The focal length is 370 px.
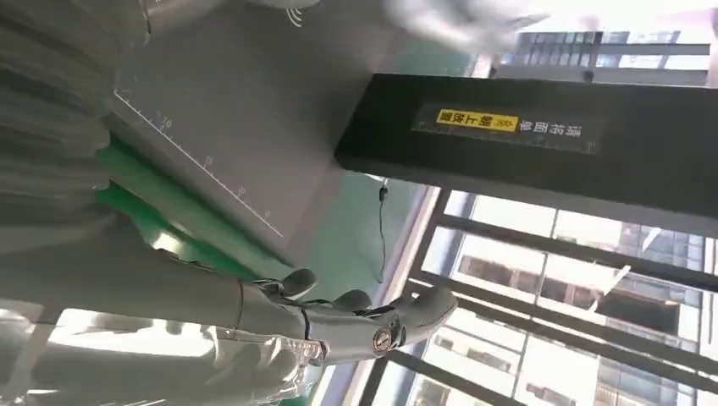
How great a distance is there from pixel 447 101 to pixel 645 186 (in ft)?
0.733

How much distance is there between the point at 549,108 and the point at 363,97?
0.233 metres

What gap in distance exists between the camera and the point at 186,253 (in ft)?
1.113

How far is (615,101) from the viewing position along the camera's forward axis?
14.72 inches

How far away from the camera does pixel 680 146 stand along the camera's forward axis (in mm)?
335

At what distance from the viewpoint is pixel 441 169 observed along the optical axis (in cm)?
41.8

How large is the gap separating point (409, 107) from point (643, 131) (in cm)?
24.8

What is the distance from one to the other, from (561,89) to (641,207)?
0.153 m

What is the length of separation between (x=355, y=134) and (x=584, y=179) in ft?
0.880

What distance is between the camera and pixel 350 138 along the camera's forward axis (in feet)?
1.589

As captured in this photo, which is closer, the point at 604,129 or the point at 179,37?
the point at 179,37

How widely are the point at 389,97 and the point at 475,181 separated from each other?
6.72 inches

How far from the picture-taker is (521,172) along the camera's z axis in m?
0.381

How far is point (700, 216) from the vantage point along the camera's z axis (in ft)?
1.010

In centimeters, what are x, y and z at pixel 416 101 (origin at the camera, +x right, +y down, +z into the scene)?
(7.2, -13.4, 46.9)

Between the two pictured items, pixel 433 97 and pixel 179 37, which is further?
pixel 433 97

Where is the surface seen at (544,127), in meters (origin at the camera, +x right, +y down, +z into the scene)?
(0.199, -0.084, 0.391)

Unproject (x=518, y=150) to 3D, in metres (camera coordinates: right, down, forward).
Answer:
(0.170, -0.059, 0.391)

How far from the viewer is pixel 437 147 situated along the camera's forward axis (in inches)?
16.91

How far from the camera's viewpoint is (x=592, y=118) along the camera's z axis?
37.6cm
